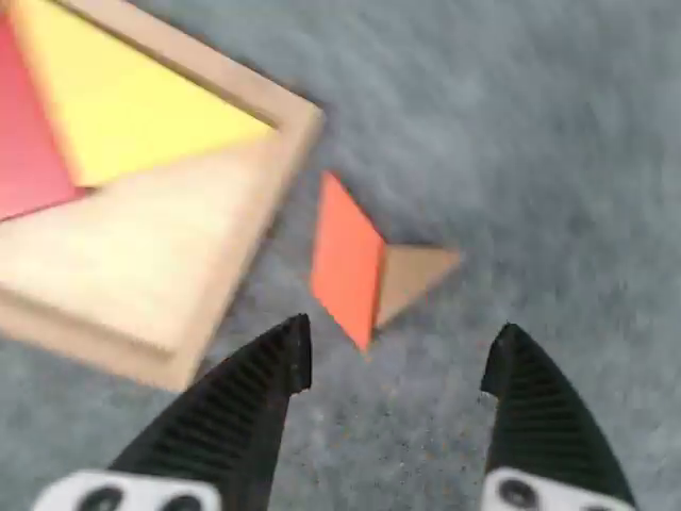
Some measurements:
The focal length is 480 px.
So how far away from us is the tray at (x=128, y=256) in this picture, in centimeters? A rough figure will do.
That's 18cm.

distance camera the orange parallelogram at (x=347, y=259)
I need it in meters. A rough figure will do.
The orange parallelogram at (x=347, y=259) sits about 0.19m away.

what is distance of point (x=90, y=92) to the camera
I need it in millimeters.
I'd say 159mm.

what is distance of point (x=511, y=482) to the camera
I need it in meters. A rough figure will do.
The camera is 0.07m from point (x=511, y=482).

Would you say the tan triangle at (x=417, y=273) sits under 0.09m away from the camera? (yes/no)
No.

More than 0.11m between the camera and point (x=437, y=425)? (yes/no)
Yes.

